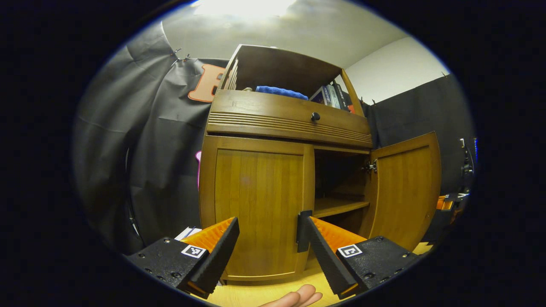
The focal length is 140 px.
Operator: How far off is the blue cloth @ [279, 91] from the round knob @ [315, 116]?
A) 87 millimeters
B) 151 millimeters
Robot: B
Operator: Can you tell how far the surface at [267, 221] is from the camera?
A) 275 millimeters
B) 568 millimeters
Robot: A
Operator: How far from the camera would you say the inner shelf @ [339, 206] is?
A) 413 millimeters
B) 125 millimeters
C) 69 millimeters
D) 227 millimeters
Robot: A
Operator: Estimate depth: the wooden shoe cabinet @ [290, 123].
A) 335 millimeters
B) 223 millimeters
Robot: A
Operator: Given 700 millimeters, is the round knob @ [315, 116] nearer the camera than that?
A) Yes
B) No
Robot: A
